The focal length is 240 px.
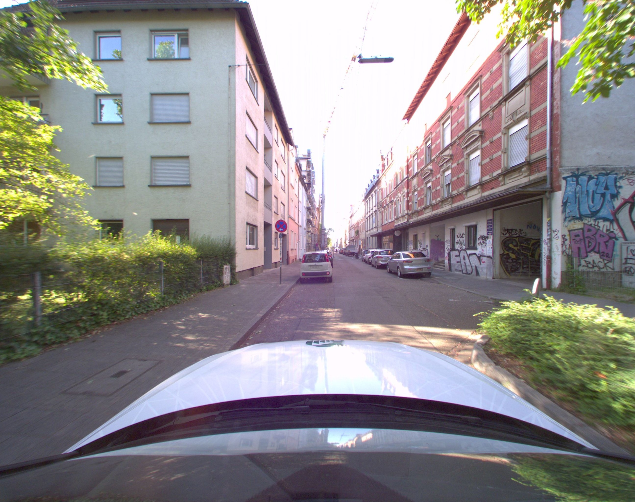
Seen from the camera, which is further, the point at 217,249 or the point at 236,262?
the point at 236,262

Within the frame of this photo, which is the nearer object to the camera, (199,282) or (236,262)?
(199,282)

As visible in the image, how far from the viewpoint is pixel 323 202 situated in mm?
43599

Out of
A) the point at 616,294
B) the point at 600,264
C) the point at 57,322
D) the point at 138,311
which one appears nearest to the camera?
the point at 57,322

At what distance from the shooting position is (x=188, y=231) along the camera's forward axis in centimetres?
1054

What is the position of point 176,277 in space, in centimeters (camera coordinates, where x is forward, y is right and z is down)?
(668, -409, 77)

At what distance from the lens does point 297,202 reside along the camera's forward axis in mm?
30985

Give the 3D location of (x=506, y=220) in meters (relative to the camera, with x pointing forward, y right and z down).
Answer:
(11.32, 8.79, -1.37)

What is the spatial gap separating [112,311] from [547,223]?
42.3 feet

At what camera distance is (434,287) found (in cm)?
989

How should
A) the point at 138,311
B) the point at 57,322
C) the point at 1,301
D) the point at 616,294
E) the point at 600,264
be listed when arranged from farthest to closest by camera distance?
the point at 600,264 > the point at 616,294 > the point at 138,311 > the point at 57,322 > the point at 1,301

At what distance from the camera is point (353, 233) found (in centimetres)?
7699

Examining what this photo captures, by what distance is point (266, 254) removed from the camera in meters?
17.4

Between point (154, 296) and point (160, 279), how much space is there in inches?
17.2

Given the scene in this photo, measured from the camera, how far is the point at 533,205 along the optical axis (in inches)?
444

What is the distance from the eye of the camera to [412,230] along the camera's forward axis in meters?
22.5

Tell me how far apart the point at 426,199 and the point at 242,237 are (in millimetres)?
15156

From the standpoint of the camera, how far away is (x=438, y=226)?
716 inches

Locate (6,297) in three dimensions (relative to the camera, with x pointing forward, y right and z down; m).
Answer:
(3.15, -4.19, 0.63)

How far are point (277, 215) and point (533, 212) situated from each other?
1573cm

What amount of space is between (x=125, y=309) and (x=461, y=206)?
1355 centimetres

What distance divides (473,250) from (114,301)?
1487 cm
